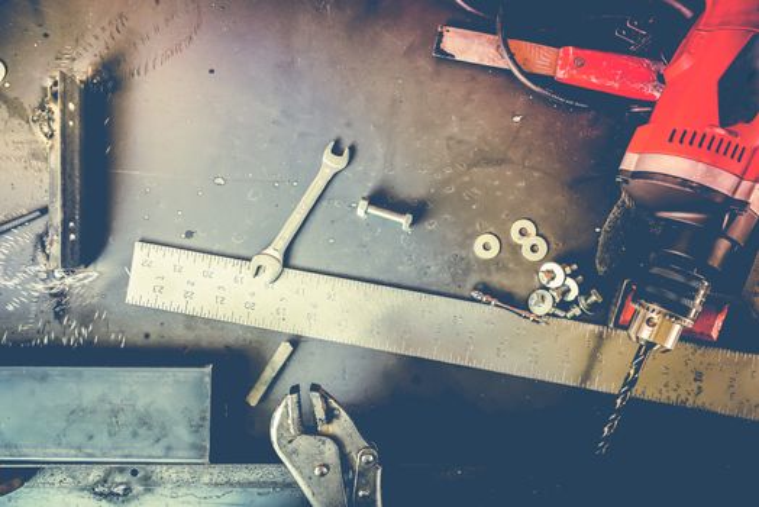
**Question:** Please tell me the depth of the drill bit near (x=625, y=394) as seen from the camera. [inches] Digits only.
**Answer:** 18.9

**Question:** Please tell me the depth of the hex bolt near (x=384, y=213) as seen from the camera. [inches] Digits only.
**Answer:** 20.6

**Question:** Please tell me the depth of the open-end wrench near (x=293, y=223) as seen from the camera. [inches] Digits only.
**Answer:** 20.9

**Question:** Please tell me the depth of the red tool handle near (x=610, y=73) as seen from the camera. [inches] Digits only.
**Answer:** 19.8

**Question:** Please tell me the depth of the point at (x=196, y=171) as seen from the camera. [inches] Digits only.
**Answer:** 21.1

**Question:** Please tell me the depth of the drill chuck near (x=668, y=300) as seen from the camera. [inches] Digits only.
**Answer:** 17.0

